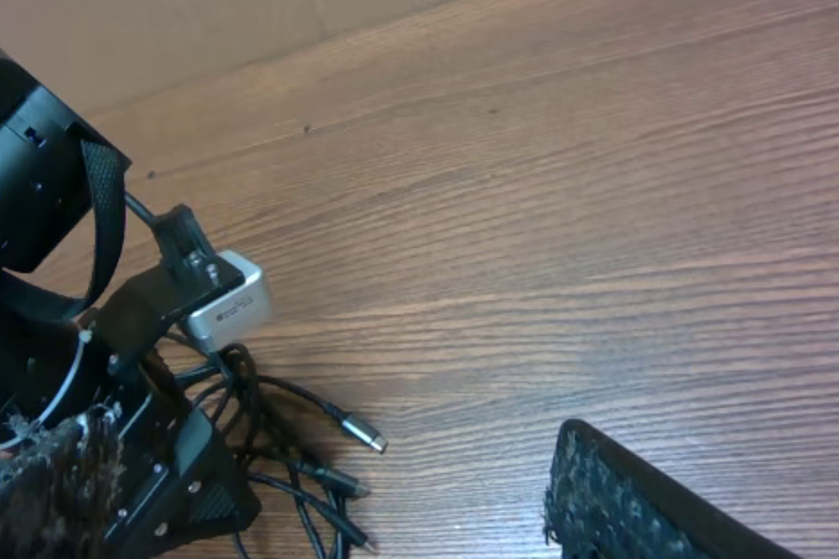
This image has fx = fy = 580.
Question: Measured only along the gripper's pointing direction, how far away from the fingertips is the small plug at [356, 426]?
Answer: Something like 20.3cm.

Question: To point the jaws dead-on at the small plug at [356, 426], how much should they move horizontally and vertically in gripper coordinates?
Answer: It's 0.8cm right and 18.5cm down.

